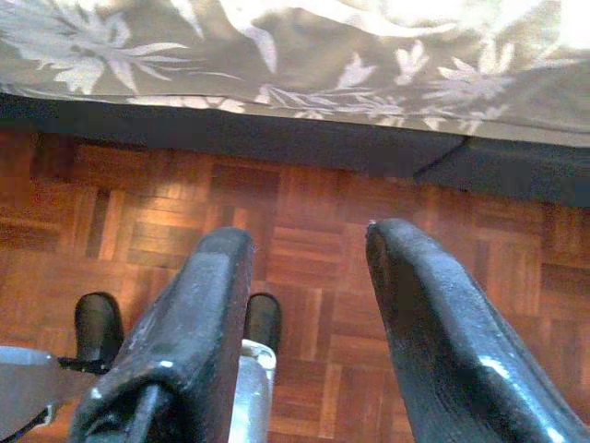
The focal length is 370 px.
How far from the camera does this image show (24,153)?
2.258ft

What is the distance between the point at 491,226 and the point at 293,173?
1.343 feet

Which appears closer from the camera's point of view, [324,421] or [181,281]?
[181,281]

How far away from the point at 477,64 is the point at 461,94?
5.0cm

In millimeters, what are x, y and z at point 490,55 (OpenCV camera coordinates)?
(188, -152, 339)

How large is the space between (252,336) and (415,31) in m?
0.513

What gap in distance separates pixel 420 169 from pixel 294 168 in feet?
0.768

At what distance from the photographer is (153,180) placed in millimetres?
700

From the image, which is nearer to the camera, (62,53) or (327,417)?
(62,53)

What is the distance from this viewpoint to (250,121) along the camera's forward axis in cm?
51.0

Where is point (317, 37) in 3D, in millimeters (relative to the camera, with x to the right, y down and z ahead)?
(25, -165, 335)

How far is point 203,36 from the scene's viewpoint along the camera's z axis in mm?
343

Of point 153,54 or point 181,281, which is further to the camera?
point 153,54

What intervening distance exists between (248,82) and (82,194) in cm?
45.2

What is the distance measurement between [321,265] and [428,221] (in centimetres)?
23.0

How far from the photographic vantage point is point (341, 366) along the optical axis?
0.689 m

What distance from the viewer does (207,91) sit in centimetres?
44.8

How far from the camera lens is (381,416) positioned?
2.236ft

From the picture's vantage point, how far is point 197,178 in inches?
27.69

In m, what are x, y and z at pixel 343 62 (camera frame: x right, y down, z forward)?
(0.052, -0.154, 0.362)

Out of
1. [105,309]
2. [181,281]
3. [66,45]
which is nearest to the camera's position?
[181,281]

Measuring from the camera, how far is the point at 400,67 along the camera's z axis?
0.363m

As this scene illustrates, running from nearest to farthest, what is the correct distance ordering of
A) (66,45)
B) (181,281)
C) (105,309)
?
(181,281) → (66,45) → (105,309)
